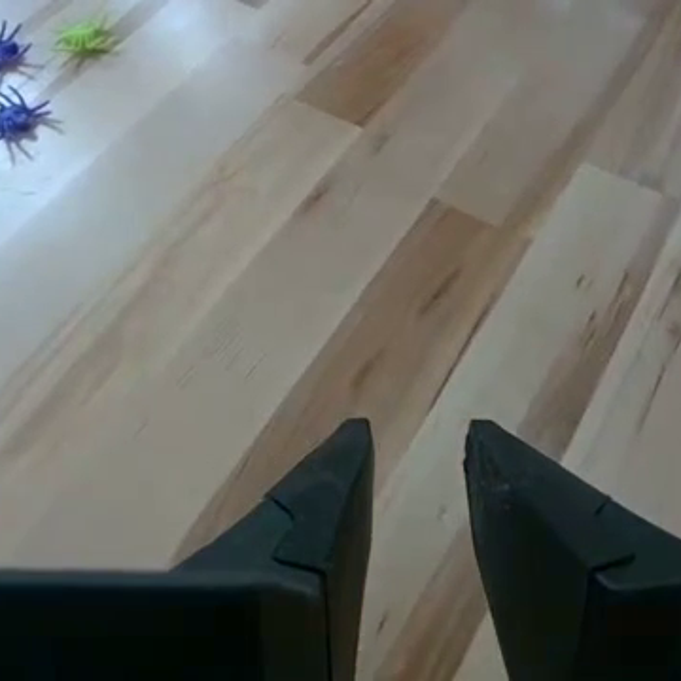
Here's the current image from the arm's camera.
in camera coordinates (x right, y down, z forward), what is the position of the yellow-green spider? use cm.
(-13.9, -14.9, 29.7)
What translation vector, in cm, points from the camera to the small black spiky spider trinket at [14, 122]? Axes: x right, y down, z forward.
(-15.9, -10.0, 27.2)
